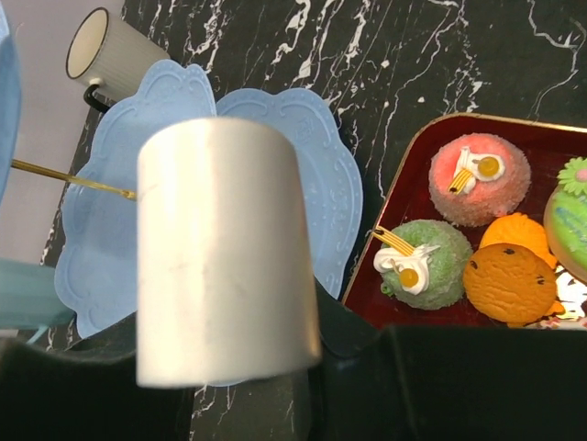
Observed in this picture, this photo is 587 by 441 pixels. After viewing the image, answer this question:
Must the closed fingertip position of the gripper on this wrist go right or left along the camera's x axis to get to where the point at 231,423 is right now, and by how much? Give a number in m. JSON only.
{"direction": "left", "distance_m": 0.035}

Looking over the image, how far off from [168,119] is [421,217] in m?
0.19

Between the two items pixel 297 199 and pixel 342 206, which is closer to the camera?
pixel 297 199

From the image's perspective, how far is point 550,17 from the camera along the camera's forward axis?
0.26 m

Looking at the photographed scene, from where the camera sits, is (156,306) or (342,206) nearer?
(156,306)

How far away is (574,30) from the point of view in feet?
0.82

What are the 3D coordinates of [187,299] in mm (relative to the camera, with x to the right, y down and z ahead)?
(-21, 16, 77)

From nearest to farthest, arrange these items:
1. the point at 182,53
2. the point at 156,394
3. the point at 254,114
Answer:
the point at 156,394 < the point at 254,114 < the point at 182,53

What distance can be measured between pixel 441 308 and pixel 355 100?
17.6cm

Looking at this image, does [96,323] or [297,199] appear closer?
[297,199]

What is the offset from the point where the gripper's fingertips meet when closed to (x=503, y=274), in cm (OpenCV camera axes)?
(12.6, 0.9, 6.5)

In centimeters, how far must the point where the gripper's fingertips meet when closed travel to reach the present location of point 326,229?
15.2

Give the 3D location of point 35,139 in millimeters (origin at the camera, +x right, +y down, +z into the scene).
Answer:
(-412, -130, 609)

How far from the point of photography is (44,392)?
43 mm

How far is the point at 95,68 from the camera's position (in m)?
0.43

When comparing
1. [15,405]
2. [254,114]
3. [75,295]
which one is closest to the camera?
[15,405]

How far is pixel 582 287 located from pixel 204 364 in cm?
21.7

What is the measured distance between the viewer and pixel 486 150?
22.6 centimetres

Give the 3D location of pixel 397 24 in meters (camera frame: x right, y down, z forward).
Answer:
(0.083, -0.157, 0.323)

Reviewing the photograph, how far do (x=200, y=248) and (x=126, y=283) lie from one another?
0.22 metres

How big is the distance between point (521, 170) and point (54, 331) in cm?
56.5

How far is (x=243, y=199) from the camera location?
0.08 metres

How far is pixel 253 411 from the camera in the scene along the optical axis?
1.020ft

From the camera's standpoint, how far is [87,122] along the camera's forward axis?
2.011ft

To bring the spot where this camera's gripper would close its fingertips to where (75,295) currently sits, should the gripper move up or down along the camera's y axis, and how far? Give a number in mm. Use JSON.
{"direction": "down", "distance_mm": 37}

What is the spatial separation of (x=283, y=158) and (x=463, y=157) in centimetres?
17.3

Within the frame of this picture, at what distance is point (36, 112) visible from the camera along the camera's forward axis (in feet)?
1.99
